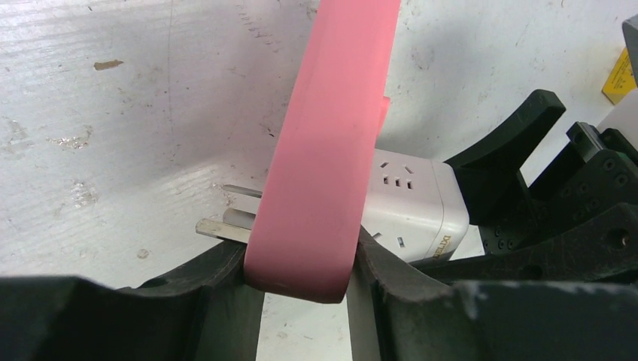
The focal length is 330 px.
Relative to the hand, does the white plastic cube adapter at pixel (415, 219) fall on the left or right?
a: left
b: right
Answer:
b
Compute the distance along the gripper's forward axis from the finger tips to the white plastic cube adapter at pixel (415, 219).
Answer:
6 millimeters
